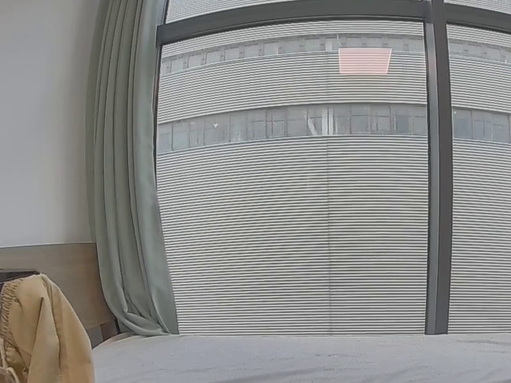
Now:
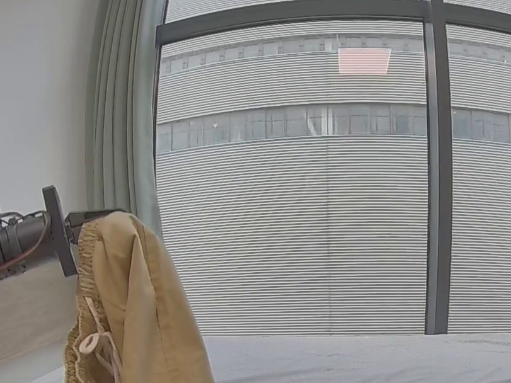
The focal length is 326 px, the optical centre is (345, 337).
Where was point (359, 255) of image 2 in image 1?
[359, 255]
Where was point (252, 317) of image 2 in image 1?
[253, 317]
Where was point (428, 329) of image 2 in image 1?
[428, 329]
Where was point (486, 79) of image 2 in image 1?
[487, 79]
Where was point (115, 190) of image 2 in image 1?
[115, 190]
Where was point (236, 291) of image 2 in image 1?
[237, 291]
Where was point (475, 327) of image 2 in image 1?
[475, 327]
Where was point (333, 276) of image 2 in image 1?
[334, 276]
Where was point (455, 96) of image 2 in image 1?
[455, 96]
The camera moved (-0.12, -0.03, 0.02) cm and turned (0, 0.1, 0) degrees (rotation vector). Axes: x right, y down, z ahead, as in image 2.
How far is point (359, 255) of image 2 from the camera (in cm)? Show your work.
Same point in image 1: (359, 255)
Lens distortion: small
With the camera's turn undone = (359, 255) rotated by (0, -0.1, 0) degrees = (358, 255)
Shift in x = 358 - 359 = -1 px, too small to triangulate
Depth by eye ≈ 154.4 cm
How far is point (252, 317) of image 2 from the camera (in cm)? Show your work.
Same point in image 1: (253, 317)
Lens distortion: small
With the camera's turn undone = (253, 317) rotated by (0, -0.1, 0) degrees = (252, 317)
Shift in x = 252 - 252 = 0 px, too small to triangulate
Depth by eye ≈ 160.3 cm
